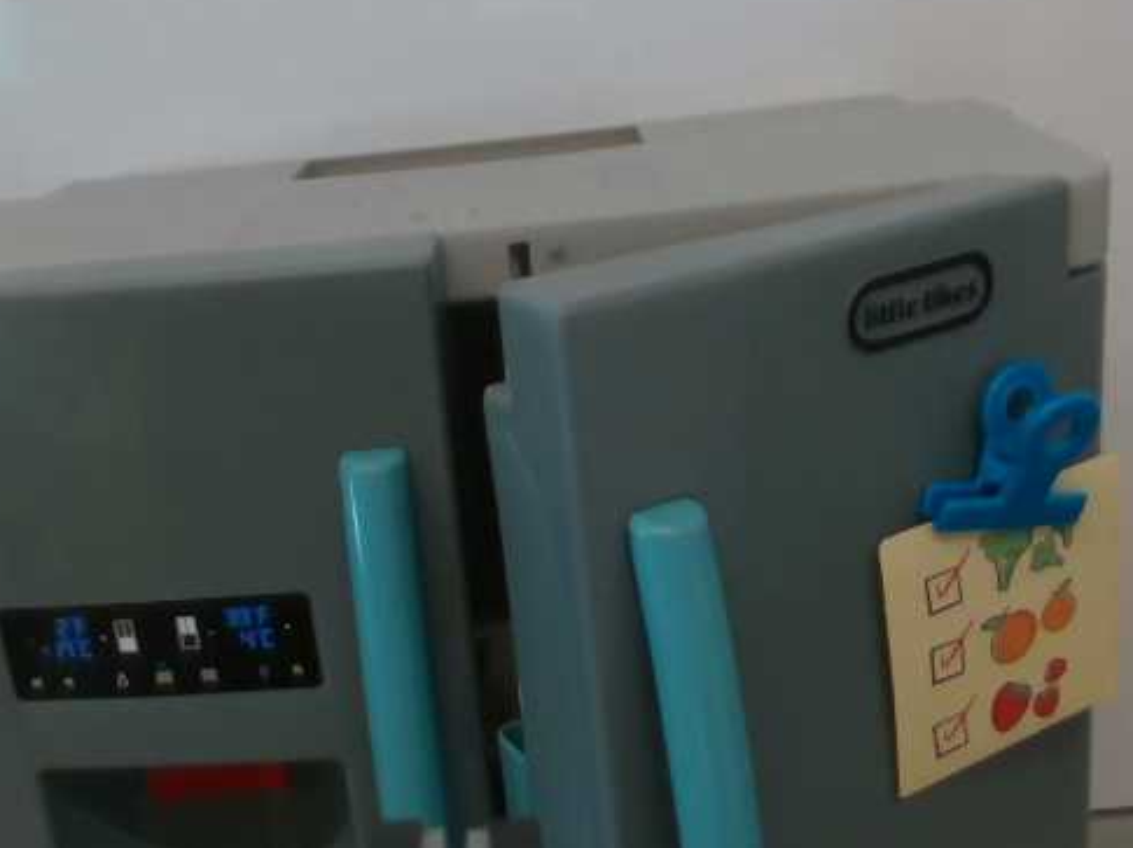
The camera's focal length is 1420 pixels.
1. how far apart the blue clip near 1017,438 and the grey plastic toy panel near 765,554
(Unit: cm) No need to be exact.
8 cm.
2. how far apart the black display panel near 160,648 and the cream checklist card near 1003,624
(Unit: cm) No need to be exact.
24 cm.
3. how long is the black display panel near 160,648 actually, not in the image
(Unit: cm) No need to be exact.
9 cm.
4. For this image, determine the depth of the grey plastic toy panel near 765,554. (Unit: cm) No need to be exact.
36 cm.
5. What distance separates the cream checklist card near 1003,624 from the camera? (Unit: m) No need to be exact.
0.40 m.
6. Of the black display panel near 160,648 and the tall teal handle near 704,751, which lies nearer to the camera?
The tall teal handle.
